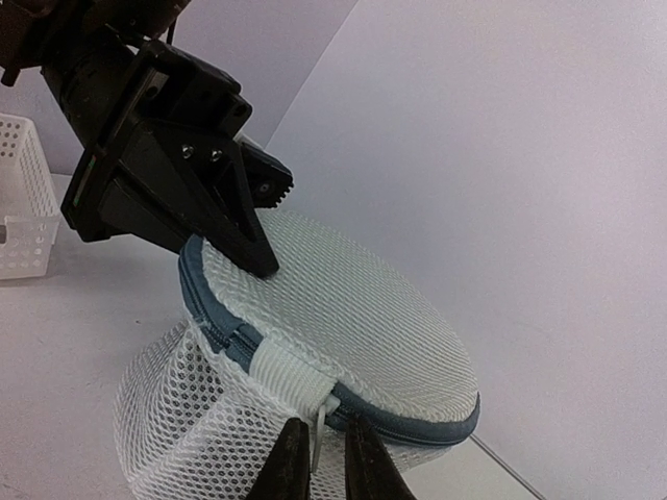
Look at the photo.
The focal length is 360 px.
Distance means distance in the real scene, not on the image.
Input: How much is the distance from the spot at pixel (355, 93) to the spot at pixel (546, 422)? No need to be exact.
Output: roughly 74 cm
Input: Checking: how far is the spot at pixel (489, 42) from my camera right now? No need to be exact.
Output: roughly 56 cm
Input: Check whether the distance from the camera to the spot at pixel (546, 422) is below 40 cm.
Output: no
